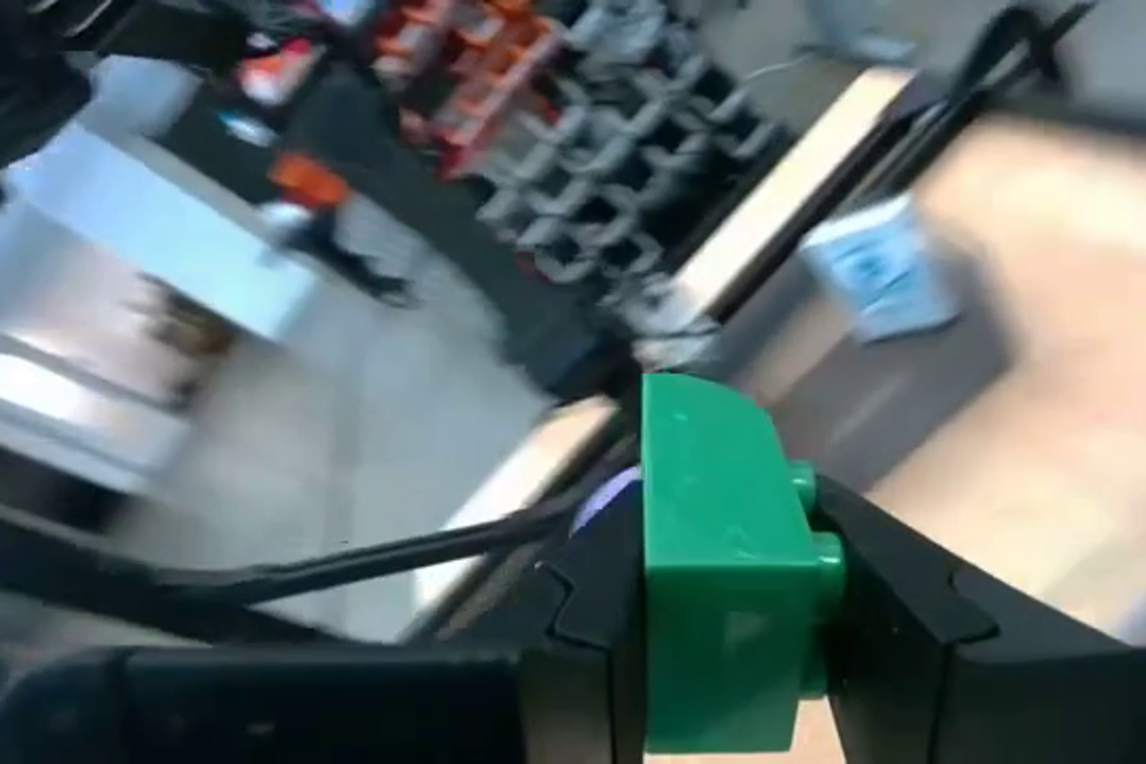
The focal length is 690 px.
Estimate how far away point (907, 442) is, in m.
0.438
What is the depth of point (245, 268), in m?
4.681
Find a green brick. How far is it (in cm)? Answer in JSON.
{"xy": [722, 557], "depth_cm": 7.5}
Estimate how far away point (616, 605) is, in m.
0.065
